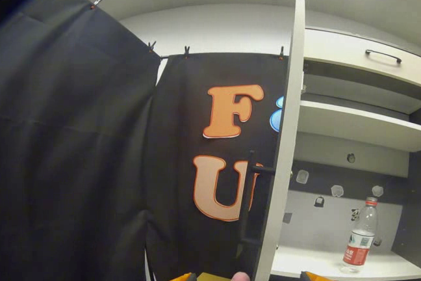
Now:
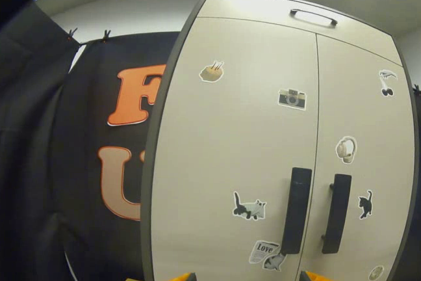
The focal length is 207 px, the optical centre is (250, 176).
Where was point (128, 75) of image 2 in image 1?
[218, 92]
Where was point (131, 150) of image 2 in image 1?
[226, 160]
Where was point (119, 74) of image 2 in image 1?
[209, 91]
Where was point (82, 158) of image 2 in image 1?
[173, 163]
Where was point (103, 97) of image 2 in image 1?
[195, 110]
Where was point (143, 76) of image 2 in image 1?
[232, 95]
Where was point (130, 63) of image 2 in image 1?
[217, 81]
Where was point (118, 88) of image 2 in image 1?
[210, 104]
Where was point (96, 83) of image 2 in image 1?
[186, 97]
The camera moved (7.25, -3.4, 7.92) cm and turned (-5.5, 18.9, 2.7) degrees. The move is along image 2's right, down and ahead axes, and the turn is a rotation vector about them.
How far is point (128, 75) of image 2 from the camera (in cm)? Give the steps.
In image 1: (218, 92)
Lens distortion: too large to triangulate
Estimated depth ~ 69.8 cm
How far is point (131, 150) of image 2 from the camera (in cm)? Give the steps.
In image 1: (226, 160)
Lens distortion: too large to triangulate
Estimated depth ~ 68.9 cm
